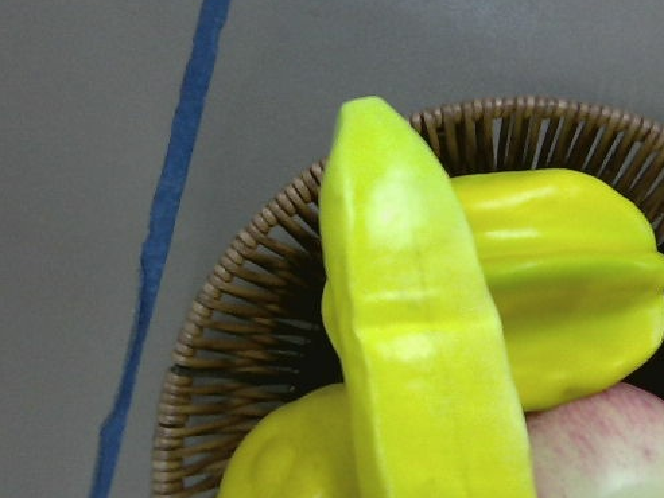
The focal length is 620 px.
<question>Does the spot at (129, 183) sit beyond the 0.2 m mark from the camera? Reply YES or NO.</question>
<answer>YES.</answer>
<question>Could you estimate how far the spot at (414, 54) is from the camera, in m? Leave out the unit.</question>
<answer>0.234</answer>
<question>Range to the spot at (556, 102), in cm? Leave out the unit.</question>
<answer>18.6</answer>
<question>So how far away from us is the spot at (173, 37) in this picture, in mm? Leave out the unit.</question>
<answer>237</answer>
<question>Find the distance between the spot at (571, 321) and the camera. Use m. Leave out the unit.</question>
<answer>0.170</answer>
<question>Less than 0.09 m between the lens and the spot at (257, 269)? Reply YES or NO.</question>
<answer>NO.</answer>
